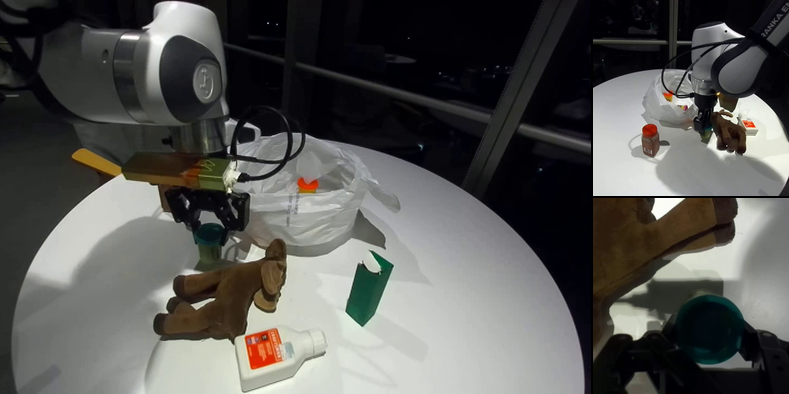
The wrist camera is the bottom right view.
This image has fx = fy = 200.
Prompt: Find the true width of the teal cup at (709, 328). Give it in inches. Answer in JSON.
Response: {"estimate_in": 1.9}

Prompt: What's the depth of the teal cup at (709, 328) in this frame? Give it in inches. Answer in JSON.
Response: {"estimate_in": 5.8}

